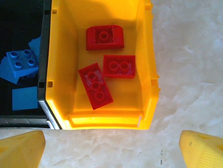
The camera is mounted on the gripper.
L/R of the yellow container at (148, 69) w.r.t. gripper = right
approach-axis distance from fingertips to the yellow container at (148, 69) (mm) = 74
